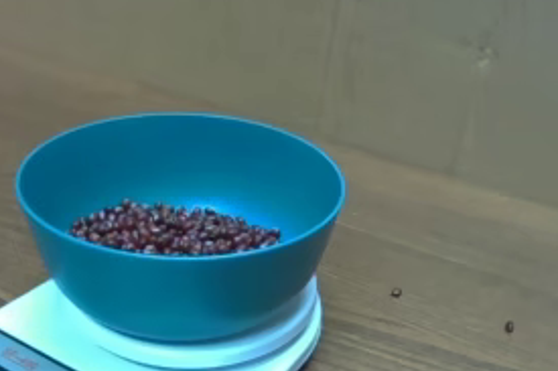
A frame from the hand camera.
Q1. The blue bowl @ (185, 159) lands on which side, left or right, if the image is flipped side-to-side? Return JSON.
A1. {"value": "right"}

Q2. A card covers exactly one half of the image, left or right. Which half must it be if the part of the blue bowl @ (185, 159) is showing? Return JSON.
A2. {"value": "right"}

